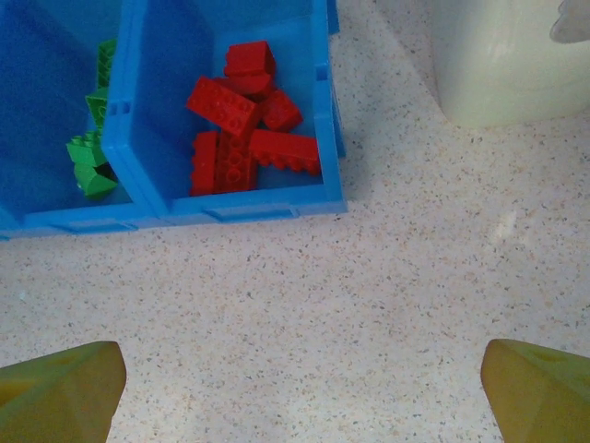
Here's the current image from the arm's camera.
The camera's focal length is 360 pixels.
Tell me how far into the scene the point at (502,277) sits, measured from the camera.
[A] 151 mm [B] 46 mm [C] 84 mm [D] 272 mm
[D]
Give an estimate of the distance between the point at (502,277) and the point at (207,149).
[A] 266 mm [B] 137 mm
[A]
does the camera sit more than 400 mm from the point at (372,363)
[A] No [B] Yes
[A]
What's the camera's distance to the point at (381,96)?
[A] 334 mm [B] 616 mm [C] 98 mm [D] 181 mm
[A]
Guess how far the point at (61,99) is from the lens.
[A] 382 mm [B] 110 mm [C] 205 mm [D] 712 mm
[A]
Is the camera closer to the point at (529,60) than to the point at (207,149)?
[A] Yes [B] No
[A]
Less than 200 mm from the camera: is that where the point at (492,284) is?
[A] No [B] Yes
[A]
